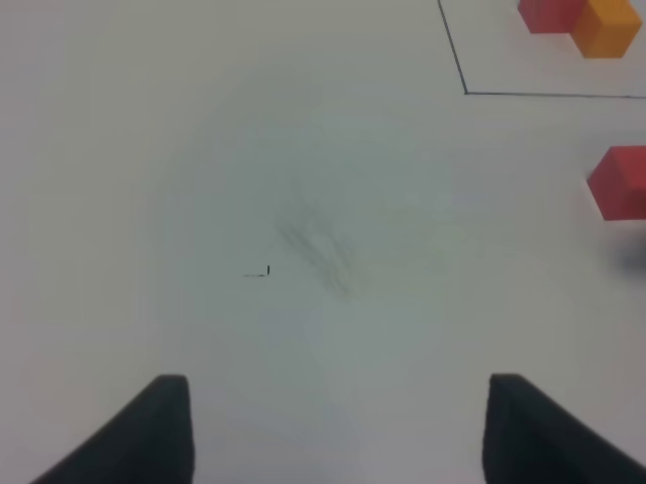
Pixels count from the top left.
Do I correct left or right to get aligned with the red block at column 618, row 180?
right

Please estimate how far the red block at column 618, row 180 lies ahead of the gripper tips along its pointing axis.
approx. 34.1cm

